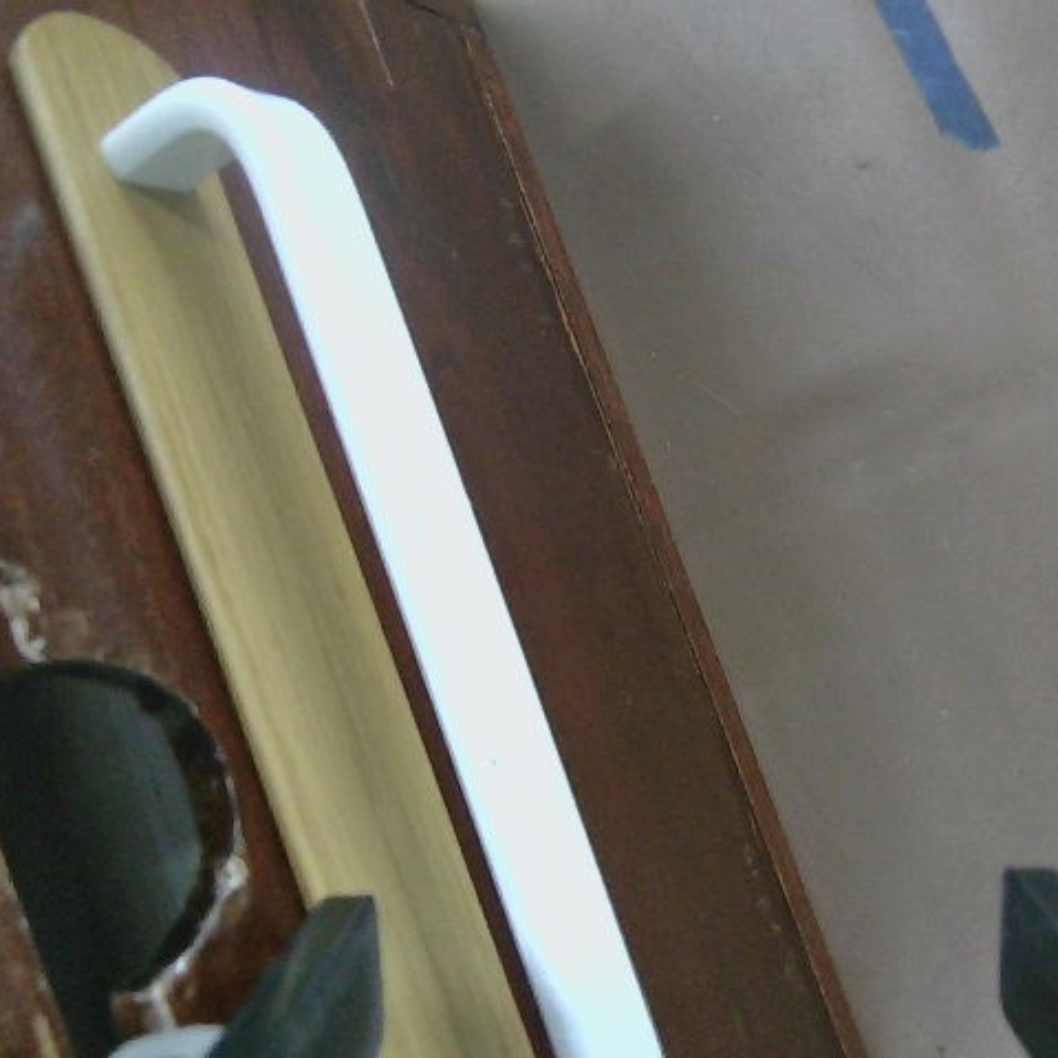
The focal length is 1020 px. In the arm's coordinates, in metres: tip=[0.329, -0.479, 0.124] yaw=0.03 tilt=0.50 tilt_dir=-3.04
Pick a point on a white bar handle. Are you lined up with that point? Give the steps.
White bar handle: at (201, 122)
Going straight down, the gripper lands at: (683, 905)
Gap right in the image ≈ -0.053 m
Gap up in the image ≈ 0.117 m
Image right, in the arm's axes = (cos(yaw), sin(yaw)) = (cos(0.03), sin(0.03)) = (1.000, 0.030)
Image up, in the arm's axes = (-sin(yaw), cos(yaw)) = (-0.030, 1.000)
Move = gap right · image right + gap up · image up = -0.053 · (1.000, 0.030) + 0.117 · (-0.030, 1.000) = (-0.057, 0.115) m
New position = tip + move = (0.329, -0.479) + (-0.057, 0.115) = (0.272, -0.364) m
Distance to move = √((-0.057)² + 0.115²) = 0.128 m
Lined up (within 0.02 m)? 0.128 ≥ 0.02, so no
